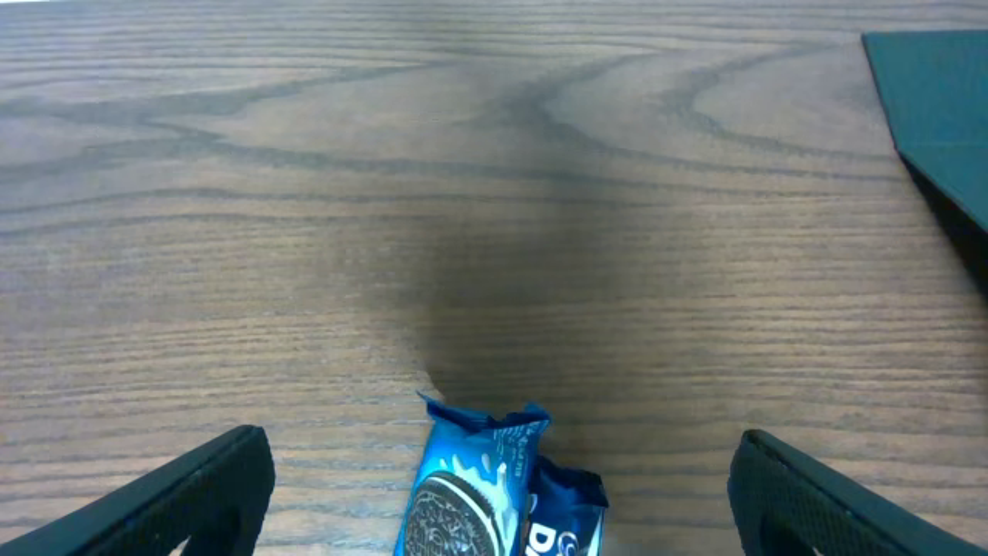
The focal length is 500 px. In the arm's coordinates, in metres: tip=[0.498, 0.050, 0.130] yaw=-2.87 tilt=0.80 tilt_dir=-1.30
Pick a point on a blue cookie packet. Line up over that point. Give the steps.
Blue cookie packet: at (468, 501)
Going straight down, the gripper lands at: (495, 458)
Error right in the picture ≈ -0.009 m
Error up in the picture ≈ -0.015 m
Picture right, in the arm's axes = (cos(yaw), sin(yaw)) = (cos(-2.87), sin(-2.87)) = (-0.963, -0.268)
Picture up, in the arm's axes = (-sin(yaw), cos(yaw)) = (0.268, -0.963)
Move = error right * picture right + error up * picture up = -0.009 * (-0.963, -0.268) + (-0.015) * (0.268, -0.963) = (0.005, 0.017) m
New position = tip + move = (0.498, 0.050) + (0.005, 0.017) = (0.503, 0.067) m
Distance to move = sqrt(0.005^2 + 0.017^2) = 0.018 m
Lined up to begin with (within 0.02 m)? 0.018 < 0.02, so yes
